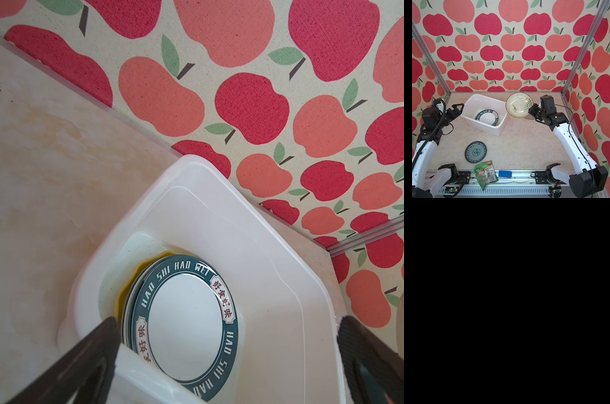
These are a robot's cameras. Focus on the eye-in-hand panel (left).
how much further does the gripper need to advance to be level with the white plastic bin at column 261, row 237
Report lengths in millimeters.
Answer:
Still 223 mm.
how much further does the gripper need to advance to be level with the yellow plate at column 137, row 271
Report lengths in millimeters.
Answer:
Still 182 mm.
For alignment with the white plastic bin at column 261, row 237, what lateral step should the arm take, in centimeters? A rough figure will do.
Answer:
5 cm right.
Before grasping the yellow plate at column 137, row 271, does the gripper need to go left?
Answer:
Yep
